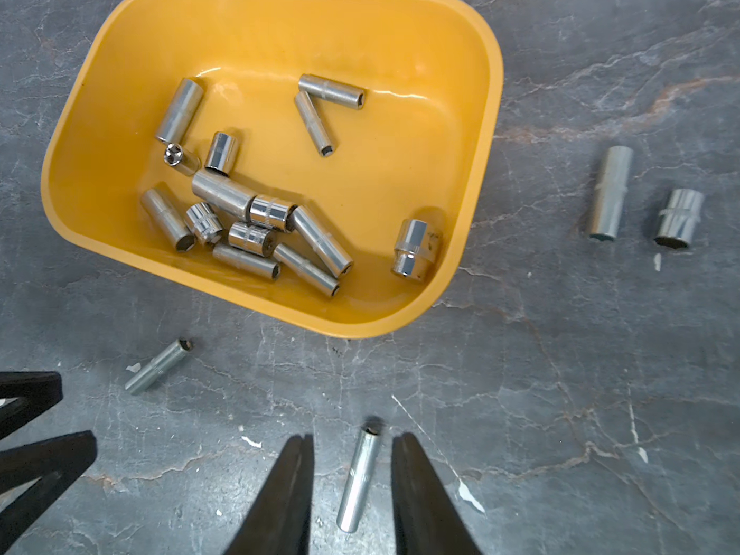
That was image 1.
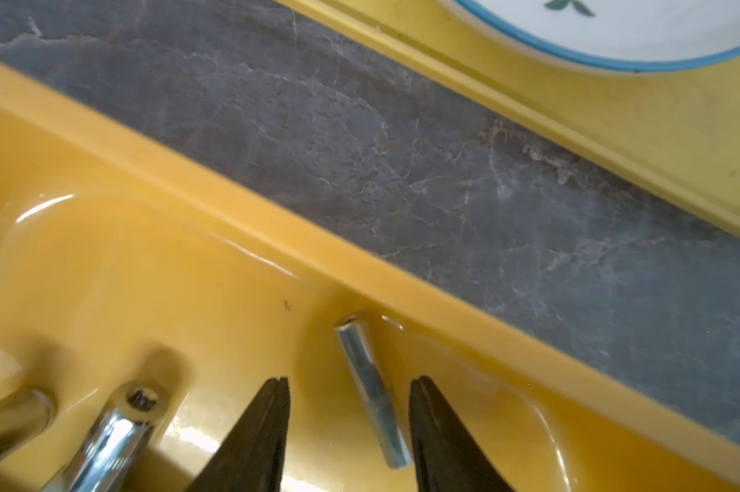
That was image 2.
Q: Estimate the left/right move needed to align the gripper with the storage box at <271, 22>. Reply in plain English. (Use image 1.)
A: Roughly 5.2 cm to the left for the storage box at <271, 22>.
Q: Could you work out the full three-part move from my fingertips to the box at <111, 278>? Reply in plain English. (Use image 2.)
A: To get to the box at <111, 278>: 8.2 cm to the left, 2.4 cm up and 2.2 cm forward.
